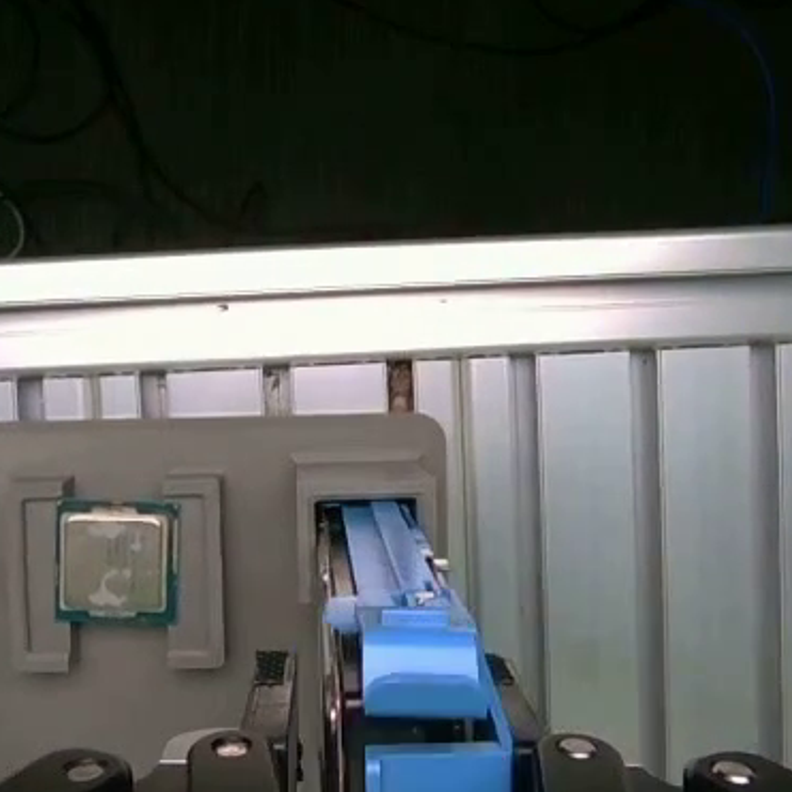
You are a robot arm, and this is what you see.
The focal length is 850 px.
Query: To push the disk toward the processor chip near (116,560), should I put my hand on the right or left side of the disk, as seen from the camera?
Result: Right
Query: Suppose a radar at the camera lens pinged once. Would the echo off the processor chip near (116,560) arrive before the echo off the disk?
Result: No
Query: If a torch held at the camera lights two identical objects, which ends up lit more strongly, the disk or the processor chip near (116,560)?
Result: The disk
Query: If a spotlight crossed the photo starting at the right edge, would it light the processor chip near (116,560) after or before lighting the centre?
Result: After
